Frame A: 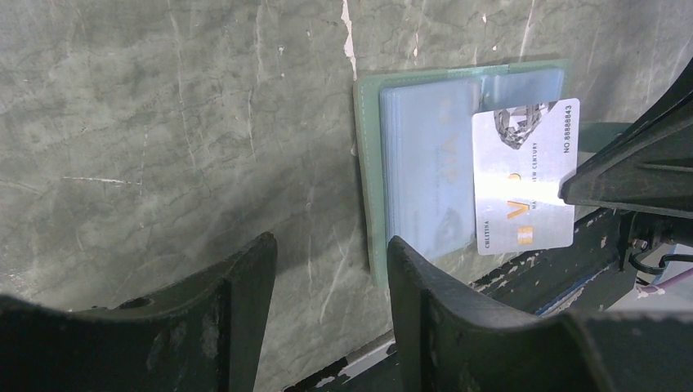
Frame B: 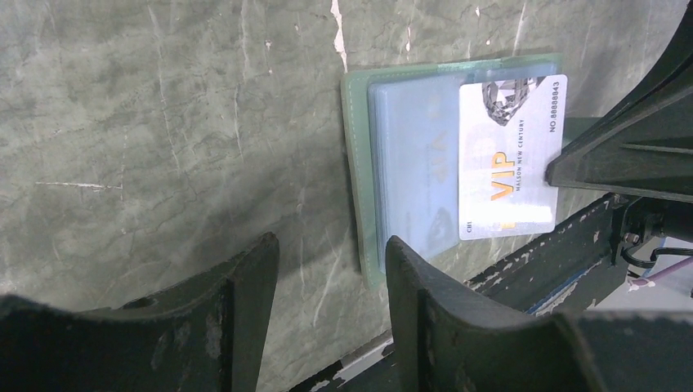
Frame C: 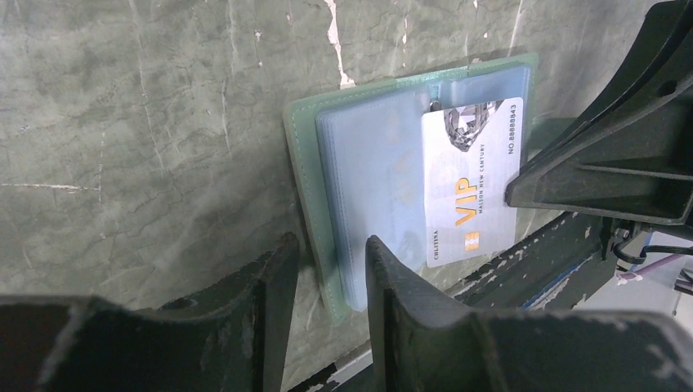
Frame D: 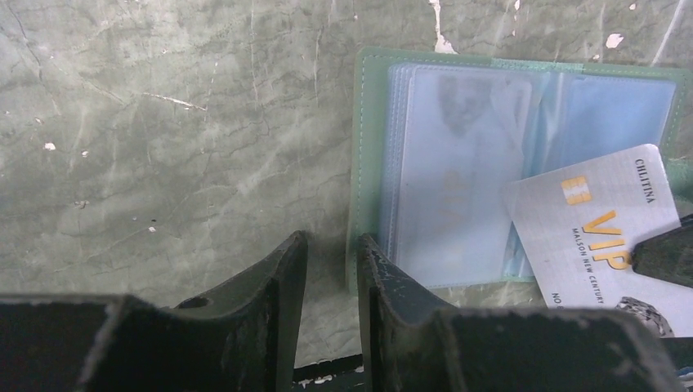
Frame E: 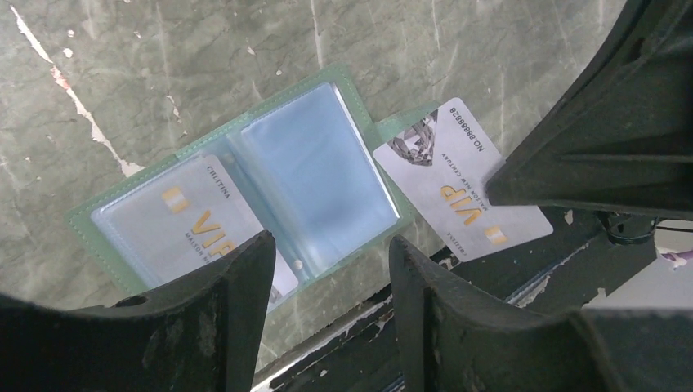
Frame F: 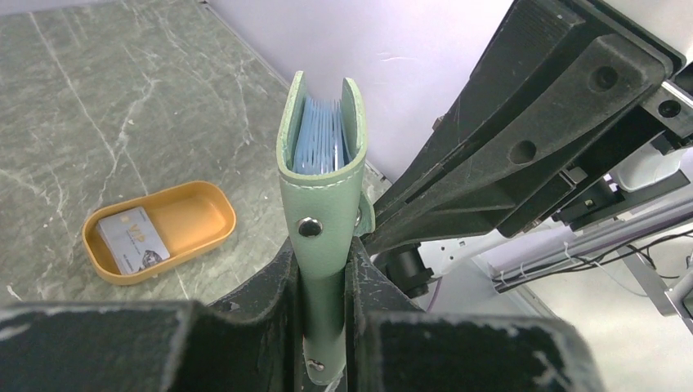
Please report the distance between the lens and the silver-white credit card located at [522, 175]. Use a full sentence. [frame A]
From where the picture was taken, the silver-white credit card located at [522, 175] is about 7.6 in away.
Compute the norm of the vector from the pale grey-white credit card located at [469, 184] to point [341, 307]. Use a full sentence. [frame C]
The Euclidean distance from the pale grey-white credit card located at [469, 184] to point [341, 307] measures 3.5 in.
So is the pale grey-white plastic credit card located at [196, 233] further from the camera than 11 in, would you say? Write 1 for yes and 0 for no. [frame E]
0
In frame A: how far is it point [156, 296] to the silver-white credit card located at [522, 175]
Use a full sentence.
The estimated distance from the silver-white credit card located at [522, 175] to point [156, 296] is 7.2 in.
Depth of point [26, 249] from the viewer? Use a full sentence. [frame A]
The distance from the camera to point [26, 249] comes out to 4.4 in.
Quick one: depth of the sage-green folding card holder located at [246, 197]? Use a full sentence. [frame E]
The distance from the camera to the sage-green folding card holder located at [246, 197] comes out to 7.2 in.
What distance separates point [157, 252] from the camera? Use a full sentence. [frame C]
Seen from the camera, point [157, 252] lies at a depth of 4.9 in.
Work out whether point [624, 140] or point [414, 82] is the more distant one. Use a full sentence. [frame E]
Of point [624, 140] and point [414, 82], the more distant from the viewpoint is point [414, 82].
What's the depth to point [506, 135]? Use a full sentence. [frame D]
The camera is separated from point [506, 135] by 5.8 in.
